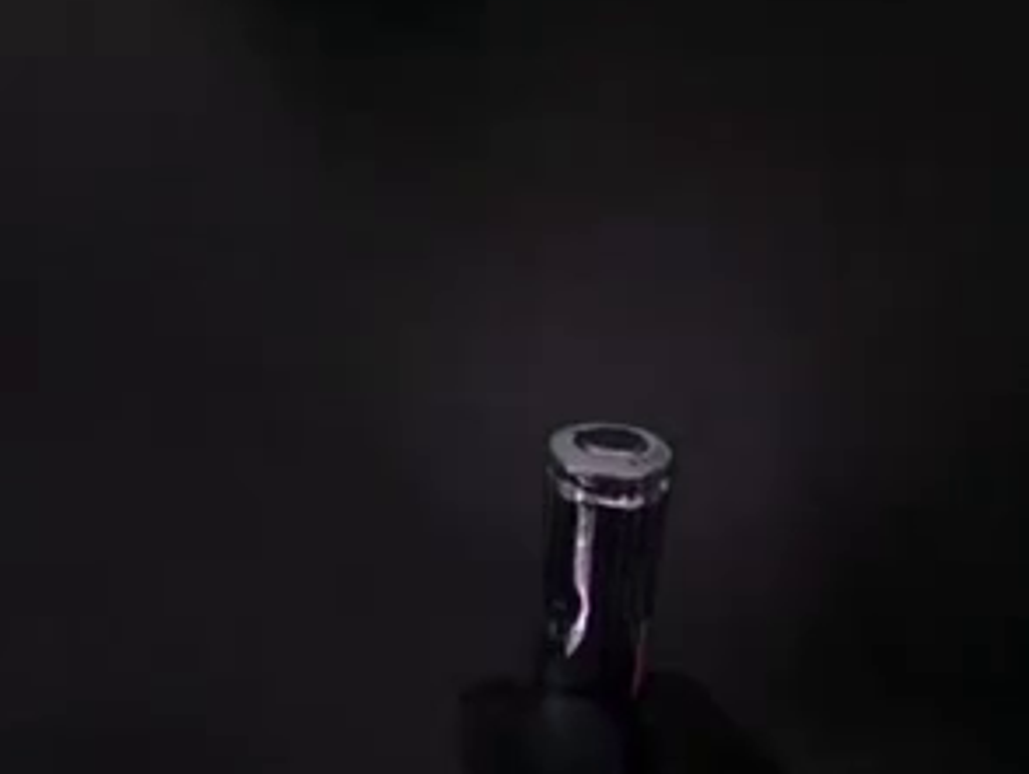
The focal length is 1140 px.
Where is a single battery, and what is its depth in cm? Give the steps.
Position in the image: (600, 555)
Edge pixels: (597, 697), (612, 425)
Apparent size = √((612 - 597)² + (697 - 425)²) = 272 px
True size ≈ 2.3 cm
Depth = focal length · true size / apparent size = 1140 · 2.3 / 272 = 9.6 cm
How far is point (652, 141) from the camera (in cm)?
16.5
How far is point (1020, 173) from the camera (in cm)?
14.5
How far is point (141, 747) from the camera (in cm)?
20.6
